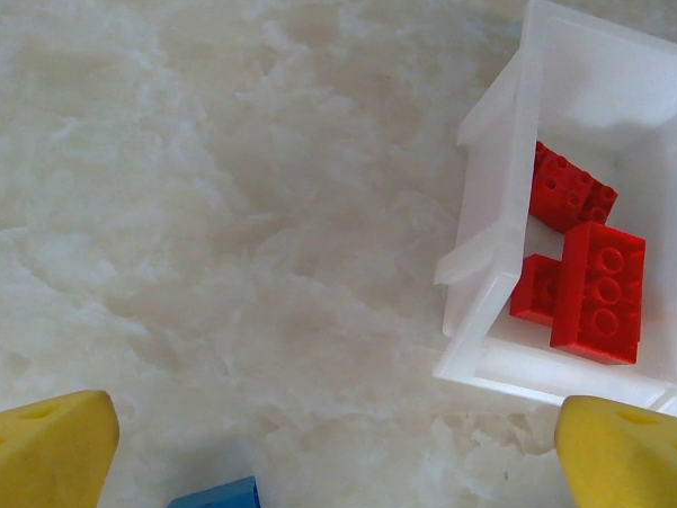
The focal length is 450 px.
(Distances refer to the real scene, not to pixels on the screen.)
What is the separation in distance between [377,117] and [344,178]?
4.8 centimetres

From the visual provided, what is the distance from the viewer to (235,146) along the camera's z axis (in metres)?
0.254

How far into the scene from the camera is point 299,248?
24.3 centimetres

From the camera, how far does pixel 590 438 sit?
8.4 cm

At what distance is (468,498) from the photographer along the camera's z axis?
0.222 meters

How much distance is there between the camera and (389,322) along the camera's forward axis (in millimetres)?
240

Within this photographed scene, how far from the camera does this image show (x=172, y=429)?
0.687 ft

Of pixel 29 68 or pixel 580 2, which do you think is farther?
pixel 580 2

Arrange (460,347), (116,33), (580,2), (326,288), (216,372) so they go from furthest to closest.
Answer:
(580,2)
(116,33)
(326,288)
(216,372)
(460,347)

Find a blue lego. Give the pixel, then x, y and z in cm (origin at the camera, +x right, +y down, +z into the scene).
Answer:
(211, 505), at (-5.1, 10.1, 17.6)

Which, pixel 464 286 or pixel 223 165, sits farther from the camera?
pixel 223 165

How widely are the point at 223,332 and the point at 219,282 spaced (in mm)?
27

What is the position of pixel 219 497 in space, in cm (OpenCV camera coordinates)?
(-5.0, 10.2, 18.3)

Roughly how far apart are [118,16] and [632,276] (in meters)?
0.322

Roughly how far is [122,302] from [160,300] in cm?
1.9

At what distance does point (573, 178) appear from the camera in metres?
0.254

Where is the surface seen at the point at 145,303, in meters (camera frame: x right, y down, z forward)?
(-0.098, 0.025, 0.223)

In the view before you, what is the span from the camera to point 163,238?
0.233 m
